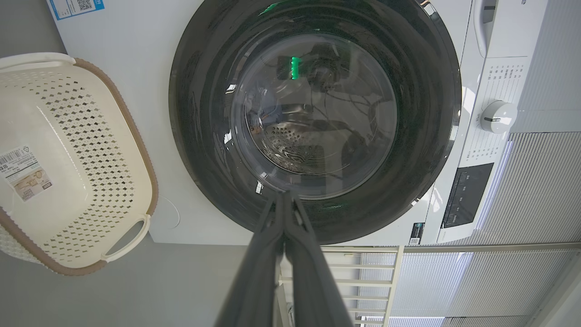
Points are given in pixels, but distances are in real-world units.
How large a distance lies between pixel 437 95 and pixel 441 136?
0.060 metres

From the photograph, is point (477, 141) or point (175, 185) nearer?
point (477, 141)

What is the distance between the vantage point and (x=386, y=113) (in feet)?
1.193

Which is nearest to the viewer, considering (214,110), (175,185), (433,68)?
(433,68)

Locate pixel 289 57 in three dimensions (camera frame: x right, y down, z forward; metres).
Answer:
(0.002, -0.160, 0.352)

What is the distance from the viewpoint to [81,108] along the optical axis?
36.4 centimetres

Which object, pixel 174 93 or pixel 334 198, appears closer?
pixel 174 93

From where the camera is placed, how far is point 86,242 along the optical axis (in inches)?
13.60

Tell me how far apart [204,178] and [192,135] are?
0.082 m

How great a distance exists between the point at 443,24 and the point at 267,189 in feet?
1.223

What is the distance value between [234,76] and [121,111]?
0.208m

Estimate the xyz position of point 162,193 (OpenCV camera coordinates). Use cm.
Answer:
(-28.0, 8.0, 48.5)

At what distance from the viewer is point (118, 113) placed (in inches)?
14.76

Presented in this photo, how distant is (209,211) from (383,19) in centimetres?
47.3

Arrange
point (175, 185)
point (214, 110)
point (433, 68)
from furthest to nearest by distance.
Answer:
point (175, 185), point (214, 110), point (433, 68)

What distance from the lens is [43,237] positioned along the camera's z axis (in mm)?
336

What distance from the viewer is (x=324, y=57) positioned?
34.6cm

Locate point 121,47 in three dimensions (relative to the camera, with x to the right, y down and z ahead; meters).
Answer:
(-0.278, -0.184, 0.356)

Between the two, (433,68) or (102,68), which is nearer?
(433,68)

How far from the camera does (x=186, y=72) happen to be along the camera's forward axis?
329mm

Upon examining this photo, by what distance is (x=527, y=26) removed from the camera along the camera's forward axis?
280mm

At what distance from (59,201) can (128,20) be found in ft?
1.092

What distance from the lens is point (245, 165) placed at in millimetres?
419
